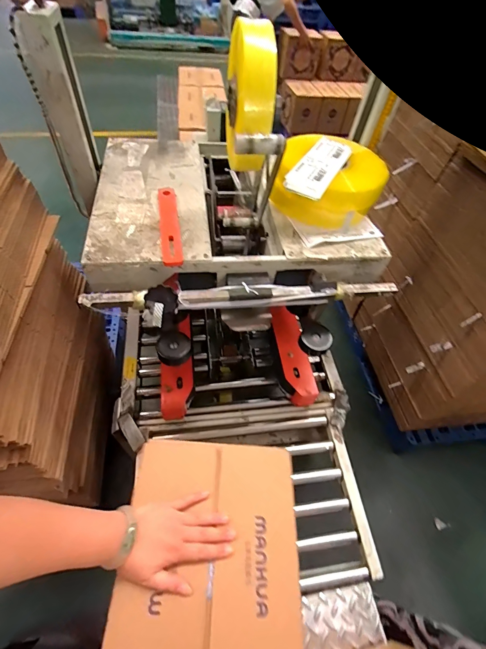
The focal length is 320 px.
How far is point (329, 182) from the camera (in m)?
0.75
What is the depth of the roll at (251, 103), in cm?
56.3
